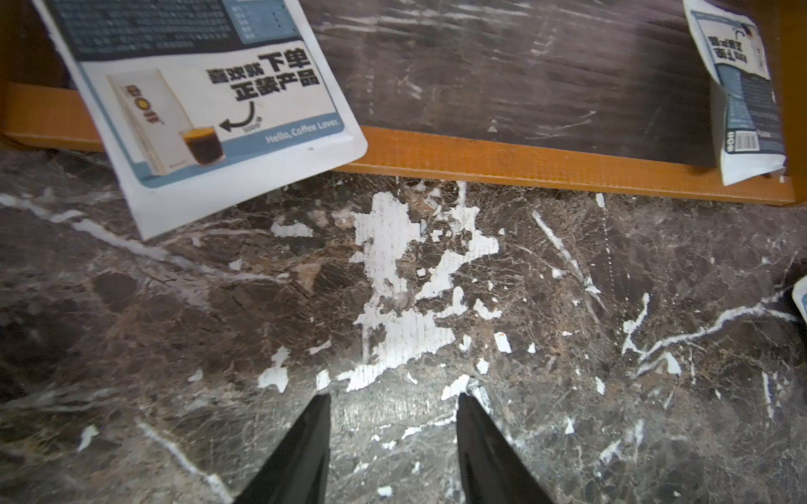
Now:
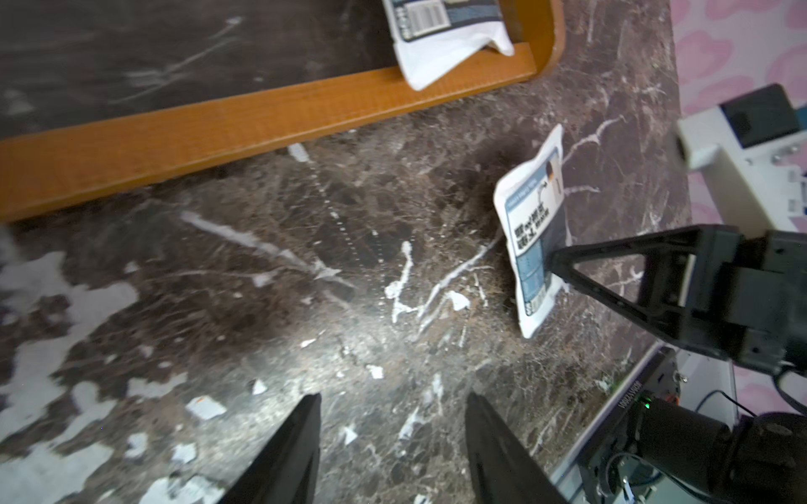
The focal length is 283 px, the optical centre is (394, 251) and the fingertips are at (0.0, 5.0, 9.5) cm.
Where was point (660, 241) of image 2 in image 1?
out of view
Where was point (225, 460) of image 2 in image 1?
[498, 388]
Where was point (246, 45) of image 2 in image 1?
[593, 126]
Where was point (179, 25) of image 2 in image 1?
[567, 107]
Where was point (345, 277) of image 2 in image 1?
[601, 299]
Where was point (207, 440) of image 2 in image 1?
[495, 366]
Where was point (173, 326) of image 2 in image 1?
[506, 278]
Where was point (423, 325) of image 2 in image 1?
[641, 369]
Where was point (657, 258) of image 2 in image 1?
out of view
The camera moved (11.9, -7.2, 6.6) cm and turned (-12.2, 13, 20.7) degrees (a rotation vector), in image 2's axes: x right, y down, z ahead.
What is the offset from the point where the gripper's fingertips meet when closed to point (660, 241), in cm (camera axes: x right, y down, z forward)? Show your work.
Same point in image 1: out of view, so can't triangulate
Estimated depth ~ 17.2 cm
Right of the camera = (x - centre x) * depth / focal length = (660 - 394) * 17.2 / 283 = 16.2 cm
Down from the camera = (y - centre y) * depth / focal length = (241 - 251) * 17.2 / 283 = -0.6 cm
Offset = (right, down, depth) - fingertips = (16.2, -0.6, 17.2) - (0.0, 5.0, 9.5) = (16.2, -5.6, 7.7) cm
If I closed now, would that point be between the fingertips? no
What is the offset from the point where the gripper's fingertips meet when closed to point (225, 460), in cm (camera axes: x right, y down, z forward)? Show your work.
Same point in image 1: (498, 388)
Lens distortion: small
Corrected for the turn = (498, 388) rotated by (12.2, -13, -20.7) degrees = (453, 286)
Disparity in x = 453 - 225 = 228 px
Pixels from centre = 453 - 394 = 59 px
Depth = (focal length * move right - pixels from centre * move ahead) / disparity = (283 * 11.9 - 59 * 6.6) / 228 = (3367.7 - 389.4) / 228 = 2978.3 / 228 = 13.1 cm
Right of the camera ~ -7.8 cm
Down from the camera ~ 9.1 cm
Offset = (right, down, depth) - fingertips = (-7.8, 9.1, 13.1) - (0.0, 5.0, 9.5) = (-7.8, 4.1, 3.6) cm
If I closed now, would that point be between the fingertips? no
